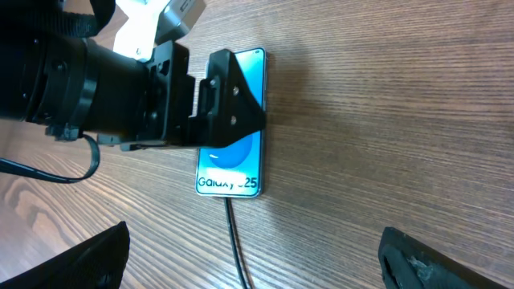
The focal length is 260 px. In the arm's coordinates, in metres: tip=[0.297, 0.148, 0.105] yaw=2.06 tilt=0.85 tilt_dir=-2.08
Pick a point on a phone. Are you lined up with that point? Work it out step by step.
Phone: at (229, 168)
Where the gripper would land if lowered vertically: (338, 225)
Error right in the picture ≈ -0.091 m
Error up in the picture ≈ 0.048 m
Picture right, in the arm's axes = (cos(yaw), sin(yaw)) = (cos(2.06), sin(2.06)) = (-0.470, 0.883)
Picture up, in the arm's axes = (-sin(yaw), cos(yaw)) = (-0.883, -0.470)
Move = error right × picture right + error up × picture up = -0.091 × (-0.470, 0.883) + 0.048 × (-0.883, -0.470) = (0.000, -0.103) m
New position = tip + move = (0.297, 0.148) + (0.000, -0.103) = (0.297, 0.045) m
Distance to move = √(0.000² + (-0.103)²) = 0.103 m
Lined up (within 0.02 m)? 0.103 ≥ 0.02, so no
